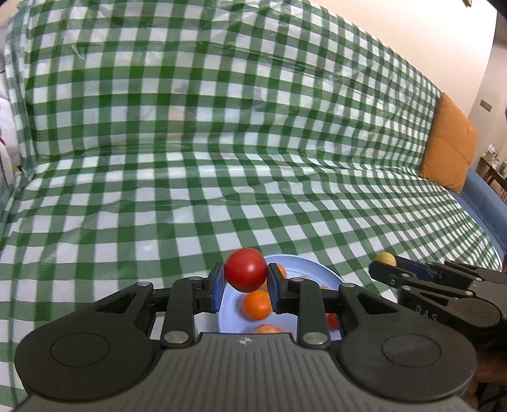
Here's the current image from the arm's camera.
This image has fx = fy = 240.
Verify: width of the red tomato > 2.3 inches? (Y/N)

N

From where the camera stands, is the red tomato or the light blue plate closer? Reply in plain English.

The red tomato is nearer.

